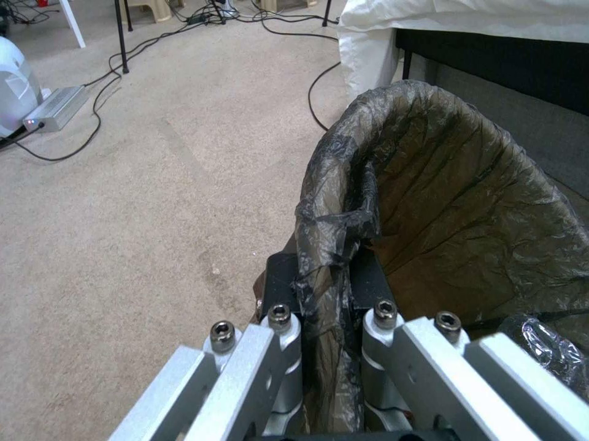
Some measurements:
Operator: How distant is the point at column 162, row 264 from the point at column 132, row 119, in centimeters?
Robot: 67.2 cm
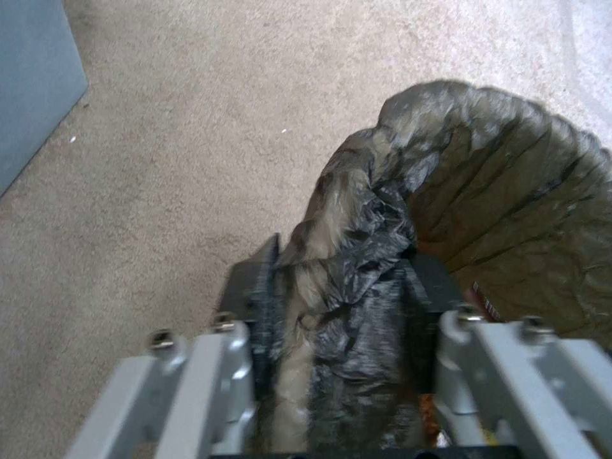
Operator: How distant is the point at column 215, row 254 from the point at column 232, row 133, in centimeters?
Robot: 12.8 cm
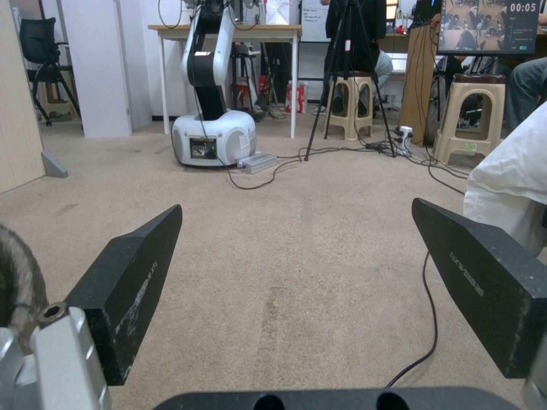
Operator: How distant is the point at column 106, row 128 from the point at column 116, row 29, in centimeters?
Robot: 59.8 cm
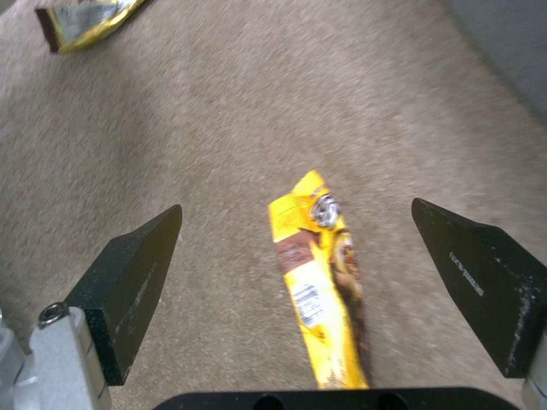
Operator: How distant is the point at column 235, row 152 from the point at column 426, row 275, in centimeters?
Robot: 21.8 cm
